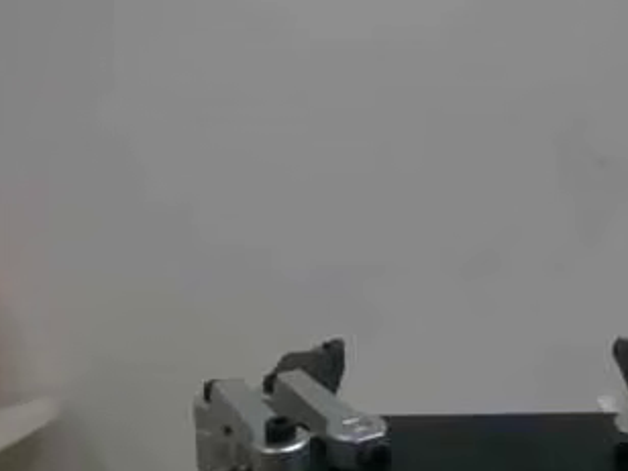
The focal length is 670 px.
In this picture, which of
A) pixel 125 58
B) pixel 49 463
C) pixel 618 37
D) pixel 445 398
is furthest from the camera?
pixel 49 463

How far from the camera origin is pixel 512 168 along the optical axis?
0.618 m

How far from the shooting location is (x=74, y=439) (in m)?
0.755

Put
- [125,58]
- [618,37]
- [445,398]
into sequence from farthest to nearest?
[125,58]
[445,398]
[618,37]

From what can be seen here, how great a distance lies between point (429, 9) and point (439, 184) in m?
0.169

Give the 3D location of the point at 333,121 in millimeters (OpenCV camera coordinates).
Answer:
(20, -111, 657)

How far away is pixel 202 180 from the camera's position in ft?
2.284

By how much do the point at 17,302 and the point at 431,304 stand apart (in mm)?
425

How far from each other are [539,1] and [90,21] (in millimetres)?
444

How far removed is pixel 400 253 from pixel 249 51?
24.7cm

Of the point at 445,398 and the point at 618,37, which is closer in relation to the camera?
the point at 618,37

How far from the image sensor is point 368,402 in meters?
0.674

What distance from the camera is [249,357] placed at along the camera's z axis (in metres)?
0.701

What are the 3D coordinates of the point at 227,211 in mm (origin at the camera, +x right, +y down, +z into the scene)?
(-82, -25, 693)

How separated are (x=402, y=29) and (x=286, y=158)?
0.169 m

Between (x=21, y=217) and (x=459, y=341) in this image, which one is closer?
(x=459, y=341)

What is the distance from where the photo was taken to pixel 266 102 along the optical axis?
2.205ft

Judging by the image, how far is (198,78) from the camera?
0.687 m

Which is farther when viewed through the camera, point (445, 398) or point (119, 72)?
point (119, 72)

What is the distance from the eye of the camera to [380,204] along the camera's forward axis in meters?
0.654

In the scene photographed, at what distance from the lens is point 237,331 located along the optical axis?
70.2 cm

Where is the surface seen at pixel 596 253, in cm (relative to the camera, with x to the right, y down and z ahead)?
(26.9, 1.9, 60.6)

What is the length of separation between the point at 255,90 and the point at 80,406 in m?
0.369
